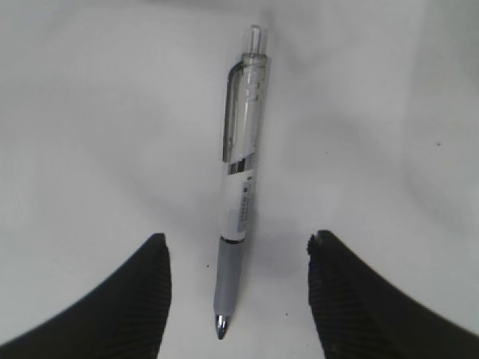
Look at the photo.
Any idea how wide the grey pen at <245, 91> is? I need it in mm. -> about 15 millimetres
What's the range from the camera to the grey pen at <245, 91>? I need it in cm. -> about 16.0 centimetres
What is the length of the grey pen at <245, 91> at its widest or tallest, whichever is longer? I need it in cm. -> about 15.4 centimetres
